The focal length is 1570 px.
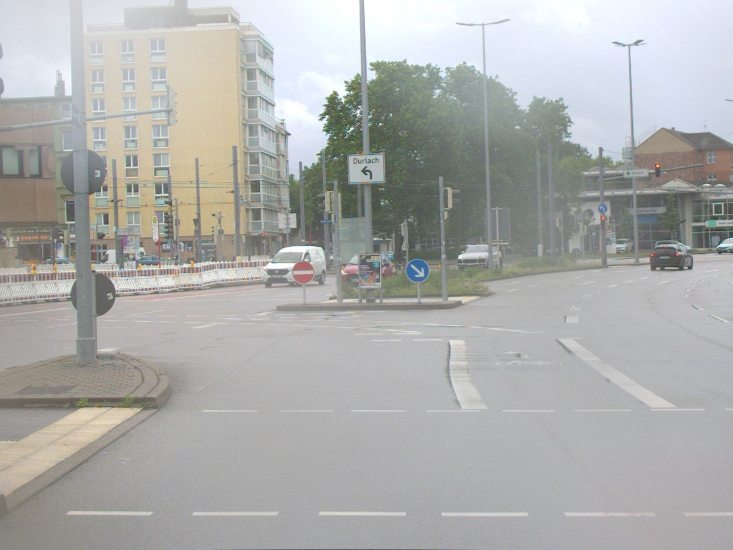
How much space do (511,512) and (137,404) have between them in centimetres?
649

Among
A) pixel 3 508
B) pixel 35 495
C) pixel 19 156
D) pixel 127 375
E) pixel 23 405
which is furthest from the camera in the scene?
pixel 19 156

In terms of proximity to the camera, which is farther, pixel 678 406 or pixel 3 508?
pixel 678 406

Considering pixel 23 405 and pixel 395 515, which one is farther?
pixel 23 405

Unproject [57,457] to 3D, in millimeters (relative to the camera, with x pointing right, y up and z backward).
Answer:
(-2286, -1340, -11561)

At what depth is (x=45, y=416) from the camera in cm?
1450

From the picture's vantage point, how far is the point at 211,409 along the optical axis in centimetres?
1524

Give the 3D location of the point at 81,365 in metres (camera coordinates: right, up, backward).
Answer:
(-3.57, -1.13, -19.60)

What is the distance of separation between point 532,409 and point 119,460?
4.98m

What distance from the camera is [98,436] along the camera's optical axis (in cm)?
1288

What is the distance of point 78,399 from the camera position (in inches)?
598

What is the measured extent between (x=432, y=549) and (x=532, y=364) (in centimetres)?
1293

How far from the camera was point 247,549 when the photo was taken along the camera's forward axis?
26.6ft

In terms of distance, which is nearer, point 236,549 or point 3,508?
point 236,549

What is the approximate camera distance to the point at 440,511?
365 inches

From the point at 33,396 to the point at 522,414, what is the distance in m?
4.75

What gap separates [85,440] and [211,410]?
2.74 meters

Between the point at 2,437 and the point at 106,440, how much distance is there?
0.85 metres

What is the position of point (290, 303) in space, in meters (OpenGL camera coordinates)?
(-1.93, -0.72, -40.04)

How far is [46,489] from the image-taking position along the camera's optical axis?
33.0 feet

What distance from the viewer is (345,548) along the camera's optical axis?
26.5 ft

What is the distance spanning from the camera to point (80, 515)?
29.8 feet

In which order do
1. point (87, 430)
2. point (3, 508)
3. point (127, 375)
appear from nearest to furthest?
1. point (3, 508)
2. point (87, 430)
3. point (127, 375)
